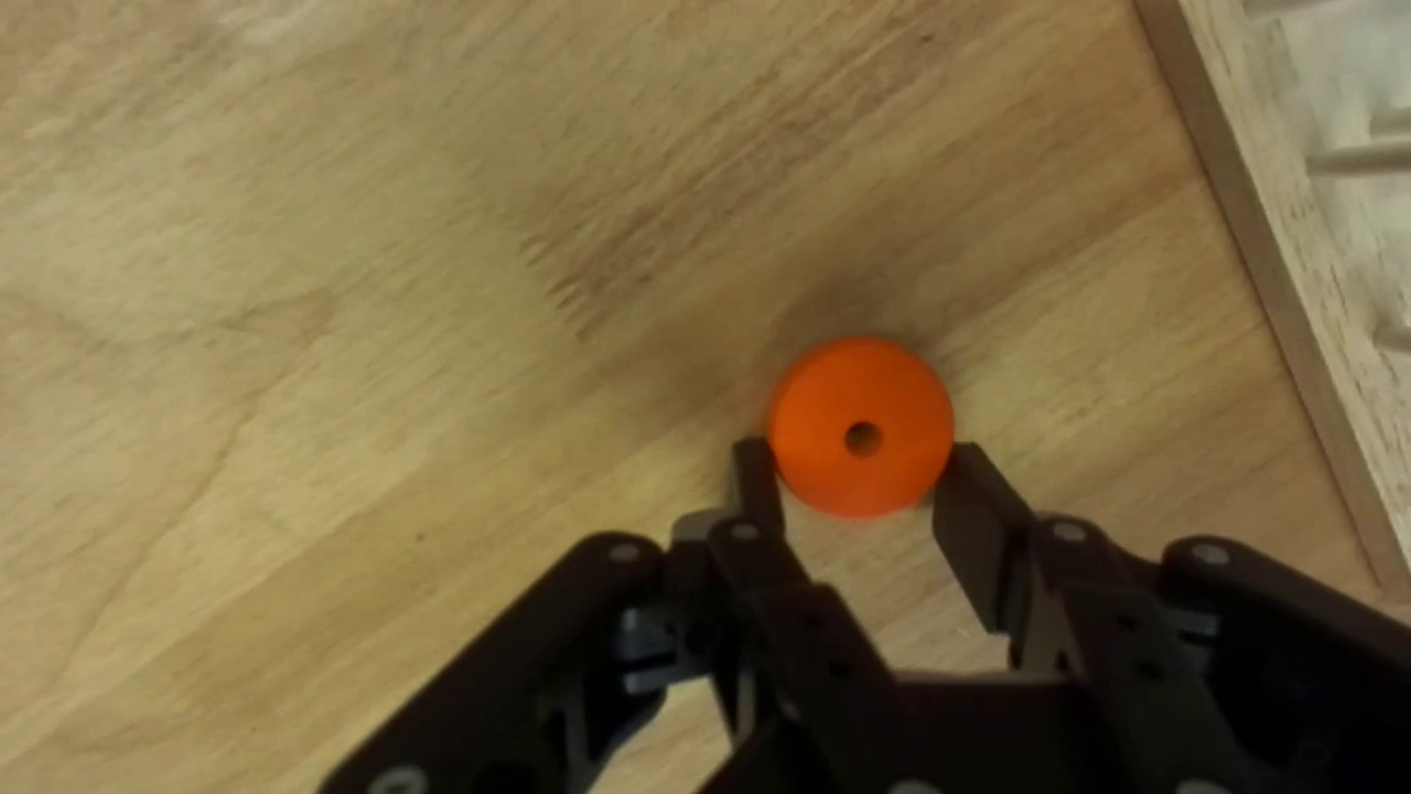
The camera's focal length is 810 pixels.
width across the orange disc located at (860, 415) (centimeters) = 3.5
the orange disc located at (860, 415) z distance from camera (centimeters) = 15.4
